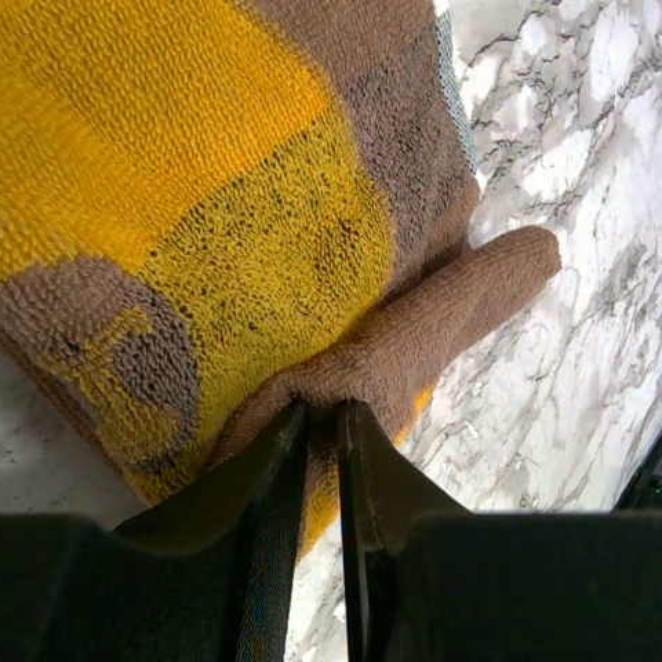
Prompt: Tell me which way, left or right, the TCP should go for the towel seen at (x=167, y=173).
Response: Left

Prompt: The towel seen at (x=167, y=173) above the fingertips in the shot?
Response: Yes

